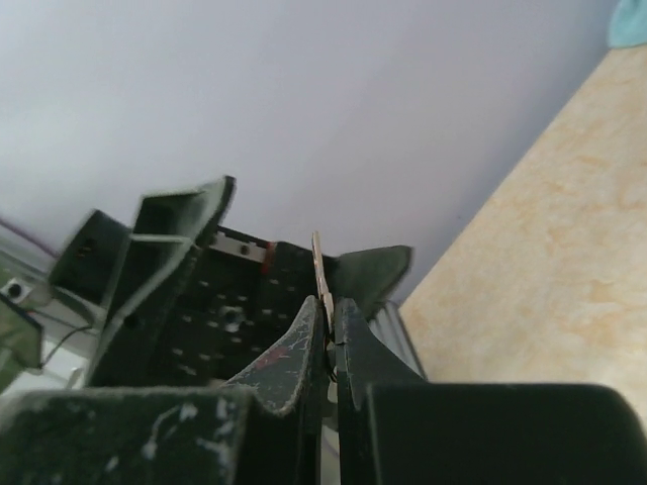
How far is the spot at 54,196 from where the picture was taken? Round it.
approx. 30 in
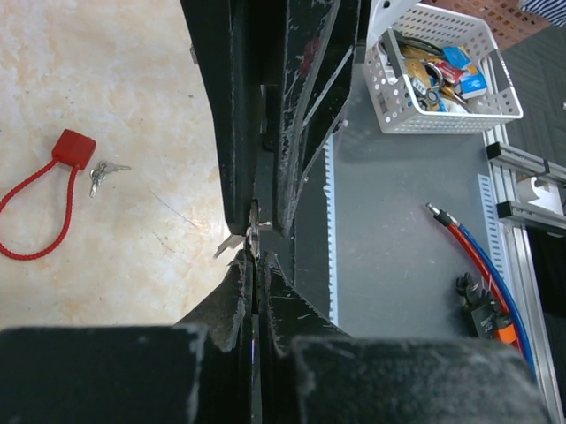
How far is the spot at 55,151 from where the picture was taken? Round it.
approx. 14 in
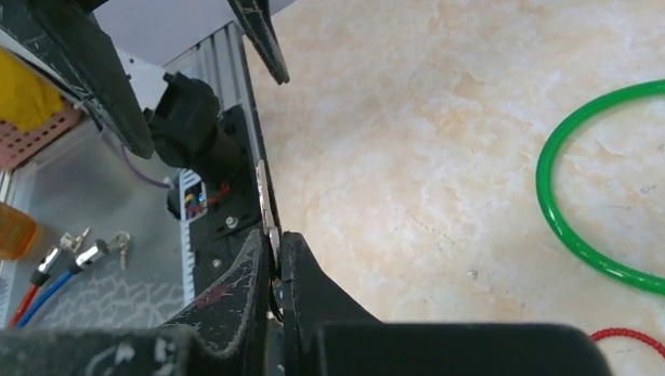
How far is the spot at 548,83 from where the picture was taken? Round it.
approx. 18 in
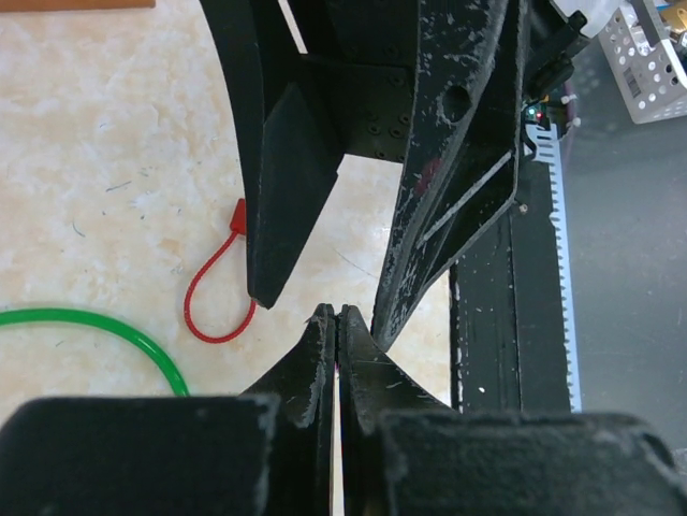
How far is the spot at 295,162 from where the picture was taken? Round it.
approx. 7 in
